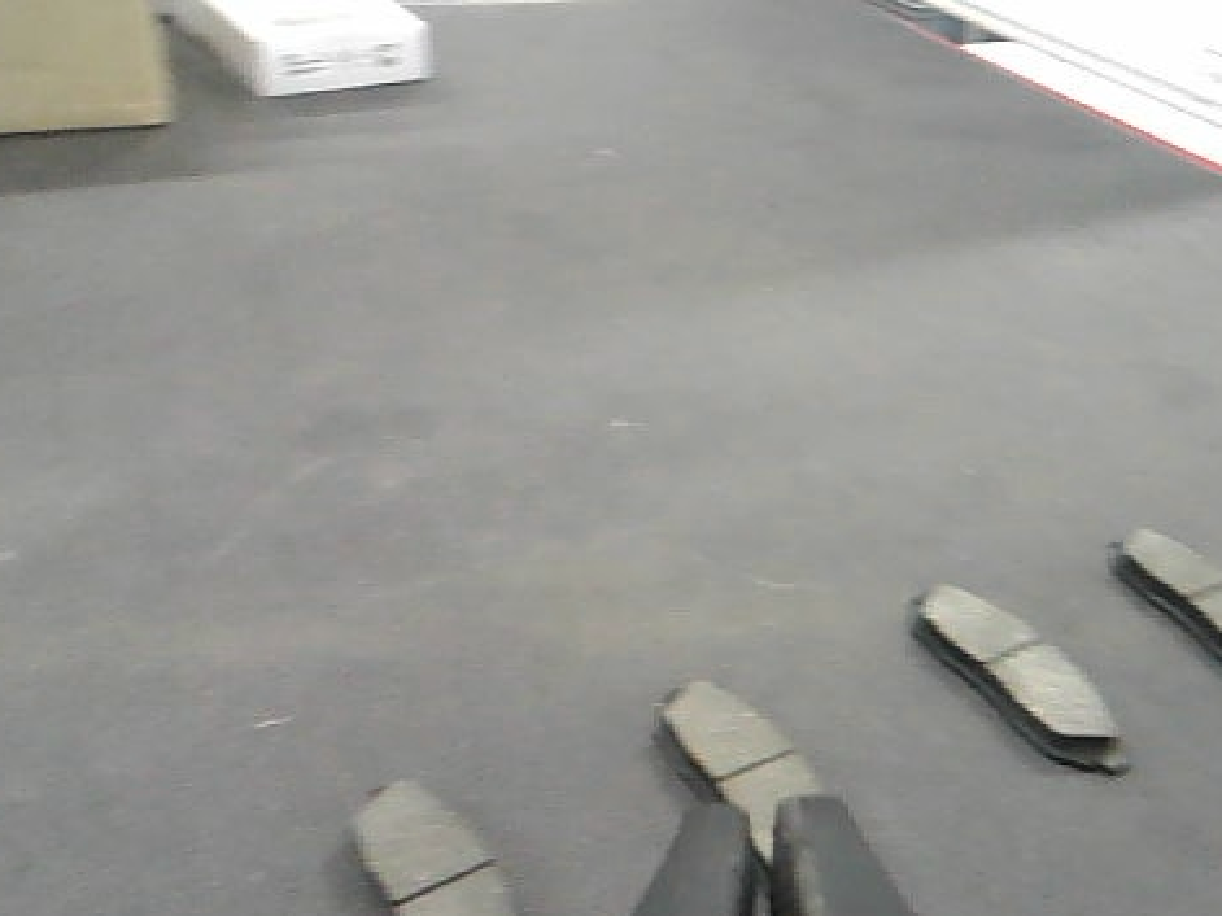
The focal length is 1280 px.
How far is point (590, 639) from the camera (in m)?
0.518
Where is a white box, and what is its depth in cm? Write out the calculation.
Position in the image: (284, 45)
Edges: (211, 48), (429, 48)
Size in the image = 429 - 211 = 218 px
Actual size ≈ 18.9 cm
Depth = focal length · actual size / size in the image = 1280 · 18.9 / 218 = 111.0 cm
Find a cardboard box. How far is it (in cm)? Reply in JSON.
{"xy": [47, 63], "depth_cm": 91.1}
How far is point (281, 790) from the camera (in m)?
0.442
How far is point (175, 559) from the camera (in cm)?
54.3
